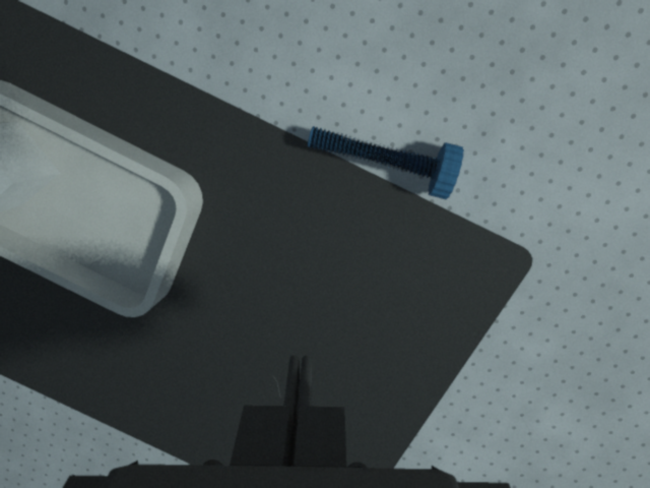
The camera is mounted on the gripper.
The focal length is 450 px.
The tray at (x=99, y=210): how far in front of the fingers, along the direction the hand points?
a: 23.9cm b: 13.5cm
b
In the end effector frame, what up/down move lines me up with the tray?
Up by 1.1cm.
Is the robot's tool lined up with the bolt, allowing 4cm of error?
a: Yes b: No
b
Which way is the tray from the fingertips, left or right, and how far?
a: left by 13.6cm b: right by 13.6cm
a
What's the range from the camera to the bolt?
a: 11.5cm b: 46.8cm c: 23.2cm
c
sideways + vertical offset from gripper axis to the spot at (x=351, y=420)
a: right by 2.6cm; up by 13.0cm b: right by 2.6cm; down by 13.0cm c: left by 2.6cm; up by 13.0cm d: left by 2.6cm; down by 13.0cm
b
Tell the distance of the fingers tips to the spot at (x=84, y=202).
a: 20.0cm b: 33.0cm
a
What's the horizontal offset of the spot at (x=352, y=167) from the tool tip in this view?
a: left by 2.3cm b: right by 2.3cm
b
